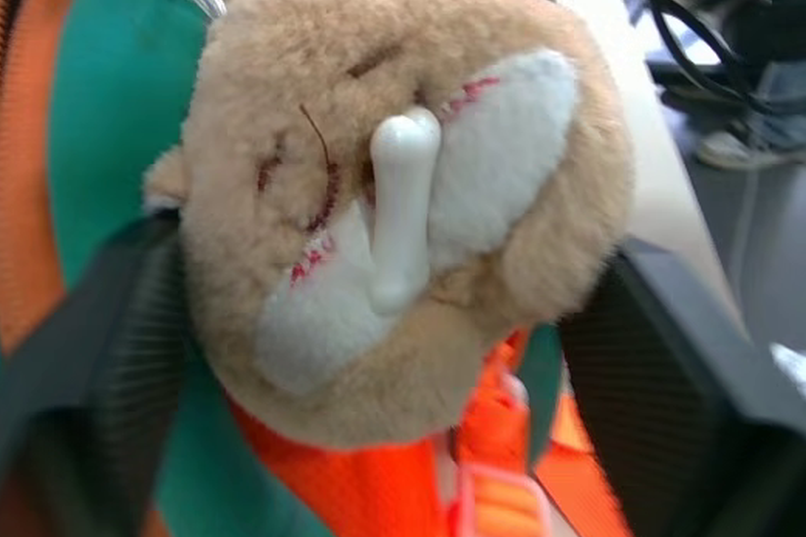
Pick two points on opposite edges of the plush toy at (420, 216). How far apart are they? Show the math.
Physical span ≈ 5.9 cm
Endpoints: (191, 100), (582, 298)
Span in the image = √((582 − 191)² + (298 − 100)²) = 438 px
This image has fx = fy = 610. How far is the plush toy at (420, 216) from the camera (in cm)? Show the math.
Distance = focal length × physical span ÷ span in the image = 610 × 5.9 ÷ 438 = 8.2 cm
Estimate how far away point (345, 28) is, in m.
0.08
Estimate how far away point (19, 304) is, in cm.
8.9
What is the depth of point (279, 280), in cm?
7.7
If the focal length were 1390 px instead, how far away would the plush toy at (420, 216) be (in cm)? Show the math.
Distance = focal length × physical span ÷ span in the image = 1390 × 5.9 ÷ 438 = 18.7 cm
